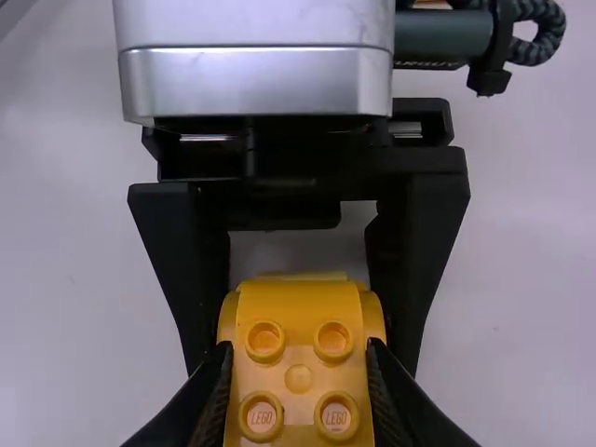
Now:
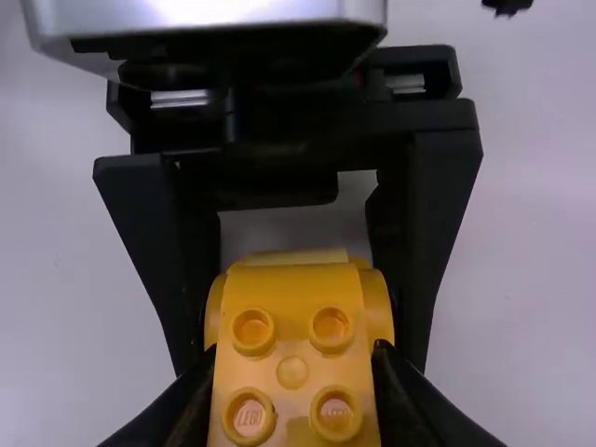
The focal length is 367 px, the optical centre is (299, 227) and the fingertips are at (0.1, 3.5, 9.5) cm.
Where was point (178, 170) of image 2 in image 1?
[200, 195]
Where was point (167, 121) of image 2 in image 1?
[191, 151]
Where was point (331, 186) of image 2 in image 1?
[336, 215]
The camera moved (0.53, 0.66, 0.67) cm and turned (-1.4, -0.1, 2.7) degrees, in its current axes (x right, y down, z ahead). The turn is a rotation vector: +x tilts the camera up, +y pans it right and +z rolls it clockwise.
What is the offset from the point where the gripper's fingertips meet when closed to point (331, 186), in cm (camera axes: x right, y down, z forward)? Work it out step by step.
Same point in image 1: (336, 215)
Lens distortion: small
Corrected for the turn = (336, 215) rotated by (1.4, 0.1, -2.7) degrees = (336, 204)
Disparity in y = 204 - 186 = 18 px
Pixels from centre = 204 - 227 = -23 px
Depth = (focal length * move down - pixels from centre * move ahead) / disparity = (367 * 0.66 - (-23) * 0.67) / 18 = (242.22 - (-15.41)) / 18 = 257.63 / 18 = 14.3 cm
Right of the camera = (x - centre x) * depth / focal length = (331 - 299) * 14.3 / 367 = 1.2 cm
Down from the camera = (y - centre y) * depth / focal length = (186 - 227) * 14.3 / 367 = -1.6 cm
From the fingertips = (right, down, depth) - fingertips = (1.2, -1.6, 14.3) - (0.1, 3.5, 9.5) = (1.1, -5.1, 4.8) cm
Between the fingers? no
